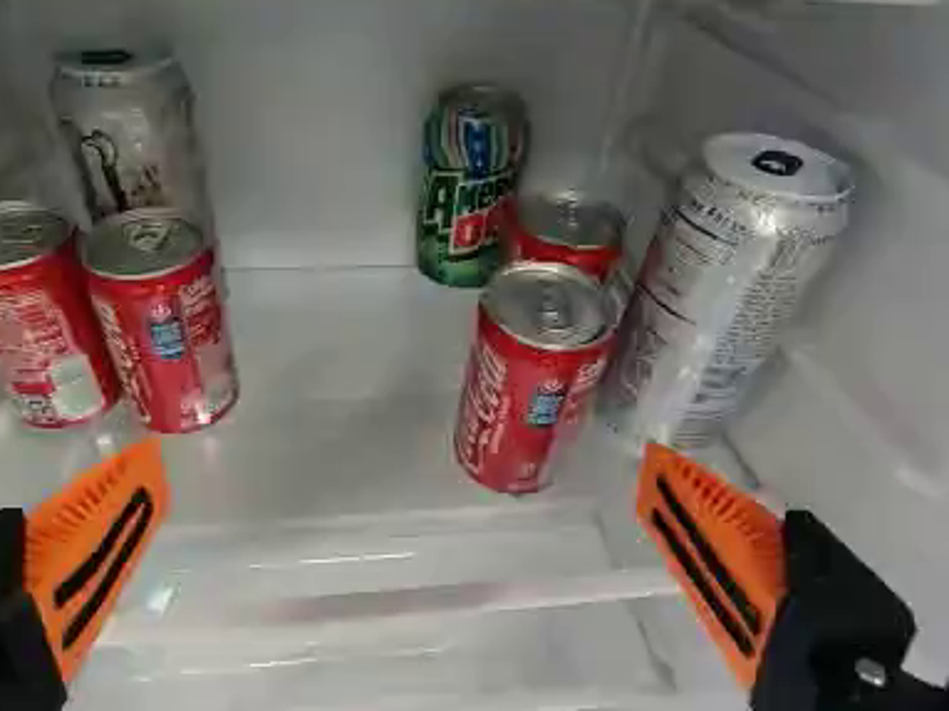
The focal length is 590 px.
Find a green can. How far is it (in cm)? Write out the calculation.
Location: (469, 187)
Edges: (464, 288), (479, 83)
Size in the image = sqrt((479 - 464)^2 + (288 - 83)^2) = 206 px
True size ≈ 13.0 cm
Distance from the camera = focal length * true size / size in the image = 590 * 13.0 / 206 = 37.2 cm
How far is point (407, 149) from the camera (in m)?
0.399
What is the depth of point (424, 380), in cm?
37.1
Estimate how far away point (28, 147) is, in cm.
33.9
